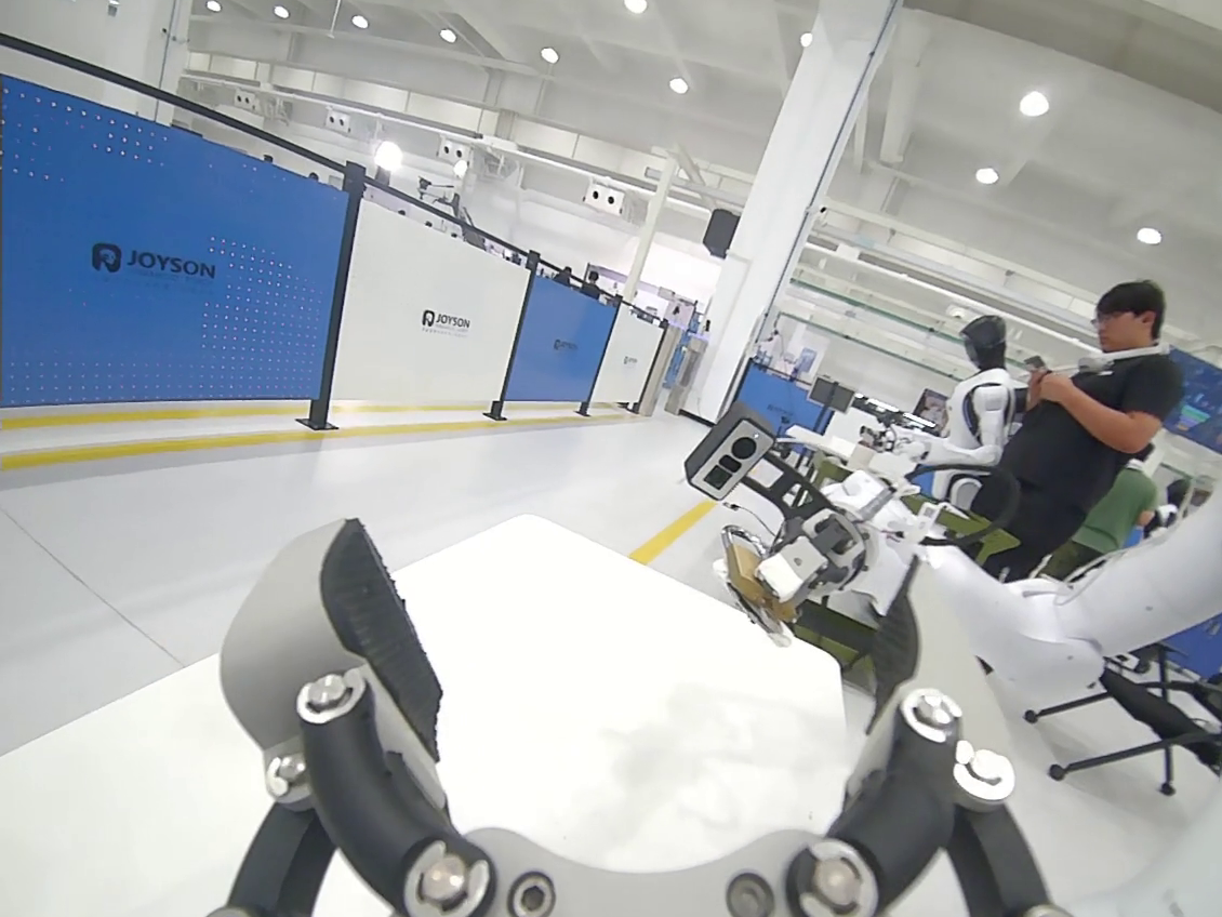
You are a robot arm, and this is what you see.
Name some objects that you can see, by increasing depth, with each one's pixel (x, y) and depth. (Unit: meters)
white humanoid robot: [983, 409]; 2.244 m
white partition panel: [429, 315]; 2.760 m
blue partition panel: [563, 333]; 4.000 m
white partition panel: [632, 348]; 5.141 m

